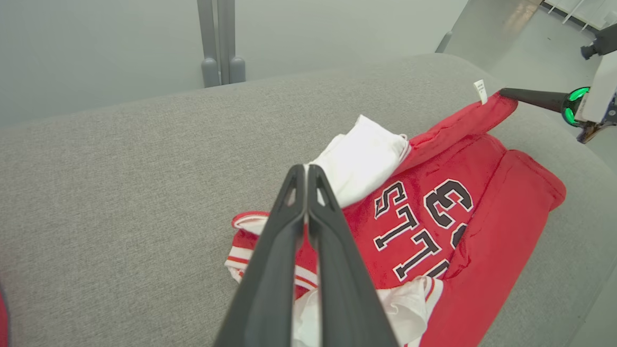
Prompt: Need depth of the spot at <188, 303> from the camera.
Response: 20.7 cm

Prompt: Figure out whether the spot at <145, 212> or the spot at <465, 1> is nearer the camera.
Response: The spot at <145, 212>

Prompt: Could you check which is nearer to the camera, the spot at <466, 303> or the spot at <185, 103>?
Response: The spot at <466, 303>

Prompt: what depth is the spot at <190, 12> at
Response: 52.6 cm

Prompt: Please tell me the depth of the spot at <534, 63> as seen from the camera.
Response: 203.3 cm

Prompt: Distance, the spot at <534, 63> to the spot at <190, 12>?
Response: 261.4 cm

